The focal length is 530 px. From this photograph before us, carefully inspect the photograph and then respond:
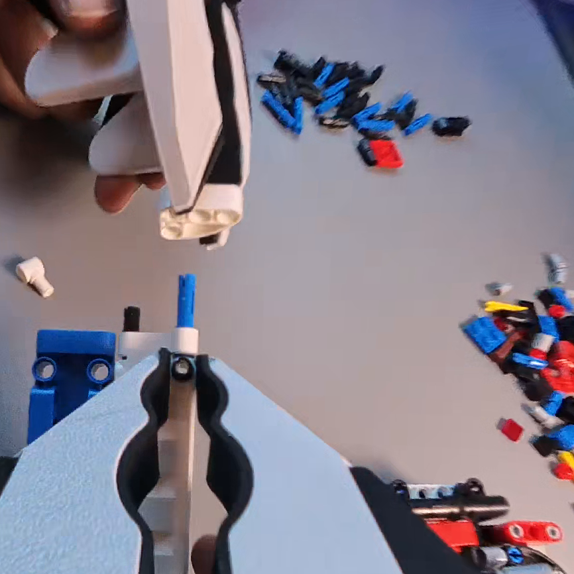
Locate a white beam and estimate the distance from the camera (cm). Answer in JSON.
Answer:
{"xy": [175, 502], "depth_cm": 13.1}

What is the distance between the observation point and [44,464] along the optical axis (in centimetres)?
8.3

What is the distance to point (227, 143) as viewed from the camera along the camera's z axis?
0.181 meters

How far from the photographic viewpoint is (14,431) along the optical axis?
0.164 meters

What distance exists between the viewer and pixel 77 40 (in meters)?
0.174

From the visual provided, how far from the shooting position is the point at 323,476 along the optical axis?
0.294ft

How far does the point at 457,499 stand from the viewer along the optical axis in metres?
0.182

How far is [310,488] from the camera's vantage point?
0.086 m
